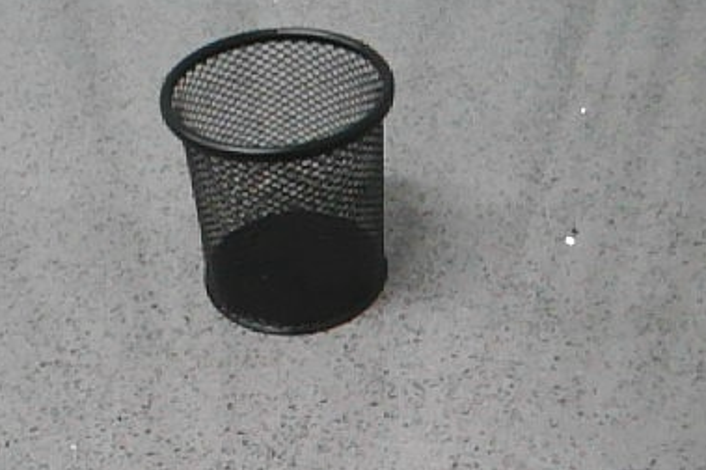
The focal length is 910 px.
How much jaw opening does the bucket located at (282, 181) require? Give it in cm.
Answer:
roughly 8 centimetres
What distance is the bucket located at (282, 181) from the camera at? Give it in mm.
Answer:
Approximately 328 millimetres.
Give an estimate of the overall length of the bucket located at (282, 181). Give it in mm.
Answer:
That's around 124 millimetres.
